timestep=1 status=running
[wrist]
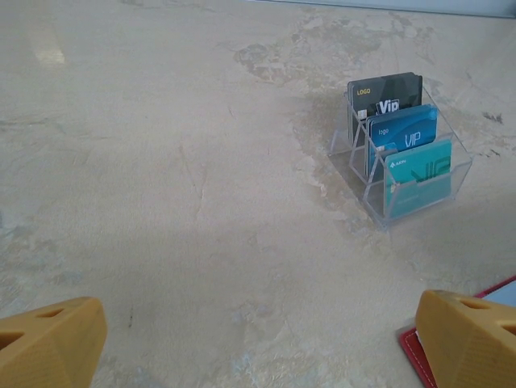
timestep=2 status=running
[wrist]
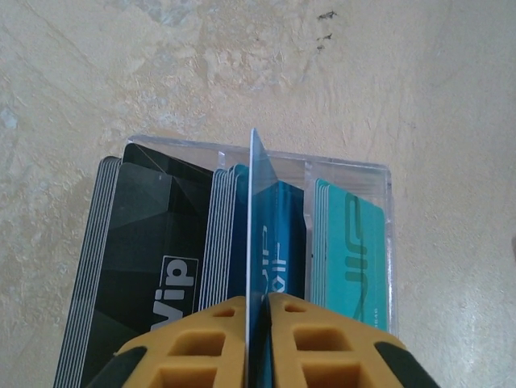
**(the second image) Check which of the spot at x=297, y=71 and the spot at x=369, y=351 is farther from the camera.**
spot at x=297, y=71

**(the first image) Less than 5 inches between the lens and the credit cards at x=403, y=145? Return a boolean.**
false

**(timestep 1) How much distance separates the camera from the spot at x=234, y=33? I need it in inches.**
17

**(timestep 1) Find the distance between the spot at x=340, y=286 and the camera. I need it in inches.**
10

